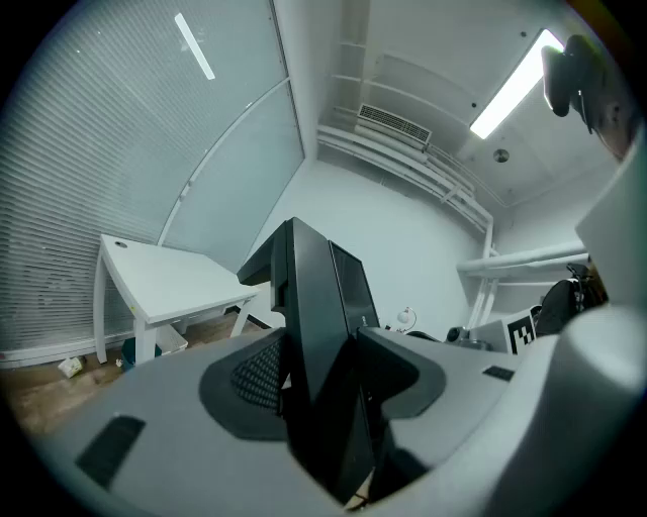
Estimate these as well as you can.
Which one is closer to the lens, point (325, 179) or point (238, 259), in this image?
Point (238, 259)
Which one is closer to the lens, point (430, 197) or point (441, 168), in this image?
Point (441, 168)
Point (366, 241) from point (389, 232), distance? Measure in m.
0.36 m
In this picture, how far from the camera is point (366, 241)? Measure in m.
1.84 m
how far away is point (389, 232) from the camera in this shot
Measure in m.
1.88 m
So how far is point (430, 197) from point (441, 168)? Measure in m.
0.56 m
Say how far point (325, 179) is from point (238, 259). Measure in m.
1.54 m
